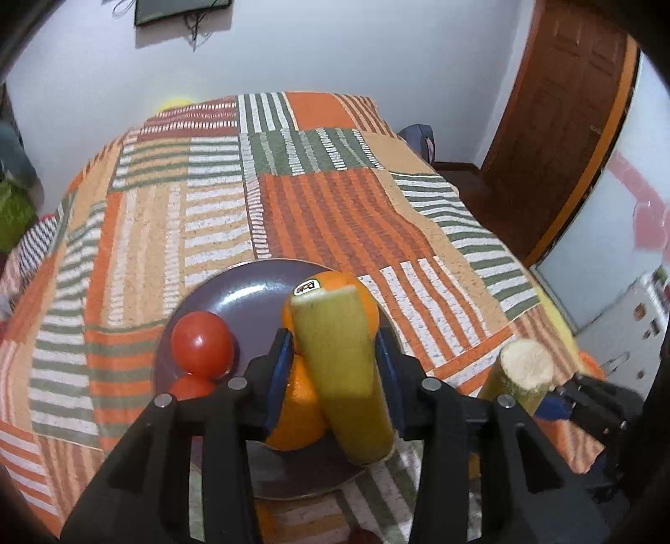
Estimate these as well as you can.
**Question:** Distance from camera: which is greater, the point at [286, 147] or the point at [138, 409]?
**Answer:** the point at [286, 147]

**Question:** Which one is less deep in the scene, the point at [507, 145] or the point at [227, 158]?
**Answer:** the point at [227, 158]

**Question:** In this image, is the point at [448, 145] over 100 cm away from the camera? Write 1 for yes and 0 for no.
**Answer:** 1

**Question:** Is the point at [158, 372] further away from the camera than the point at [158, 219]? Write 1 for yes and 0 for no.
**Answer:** 0

